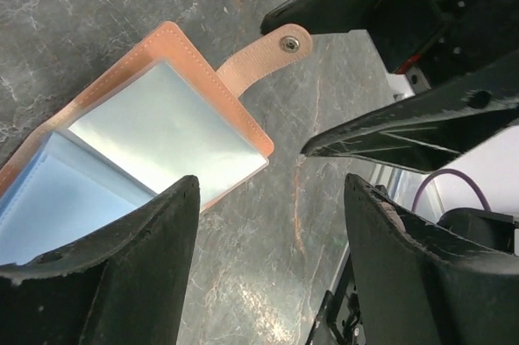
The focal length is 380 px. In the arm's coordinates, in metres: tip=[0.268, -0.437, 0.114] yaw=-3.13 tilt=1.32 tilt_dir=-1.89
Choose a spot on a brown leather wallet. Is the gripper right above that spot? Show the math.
Brown leather wallet: pixel (283, 46)
Spot straight below the gripper: (127, 201)
Error right in the picture ≈ 0.030 m
Error up in the picture ≈ 0.078 m
Picture right, in the arm's axes = (cos(yaw), sin(yaw)) = (cos(-3.13), sin(-3.13)) = (-1.000, -0.012)
Picture up, in the arm's axes = (-sin(yaw), cos(yaw)) = (0.012, -1.000)
Move = error right × picture right + error up × picture up = 0.030 × (-1.000, -0.012) + 0.078 × (0.012, -1.000) = (-0.029, -0.078) m
New position = tip + move = (0.268, -0.437) + (-0.029, -0.078) = (0.239, -0.515) m
Length of the move = √((-0.029)² + (-0.078)²) = 0.083 m
Lined up (within 0.02 m)? 0.083 ≥ 0.02, so no
